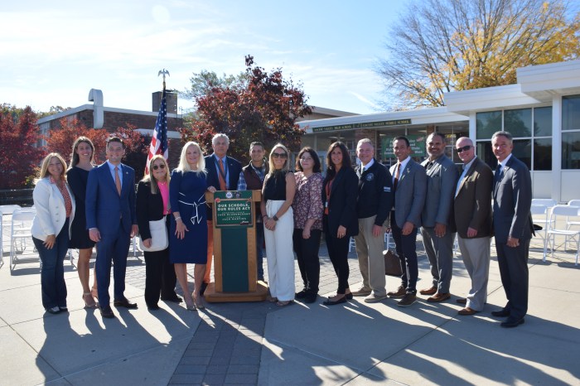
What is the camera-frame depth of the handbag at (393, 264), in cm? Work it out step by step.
Edges: (390, 249), (393, 276)
Physical size across the line of sight ≈ 34.9 cm
Size in pixels = √((393 − 390)² + (276 − 249)²) = 27 px
Focal length ≈ 450 px
Depth = focal length × physical size ÷ size in pixels = 450 × 34.9 ÷ 27 = 581.7 cm
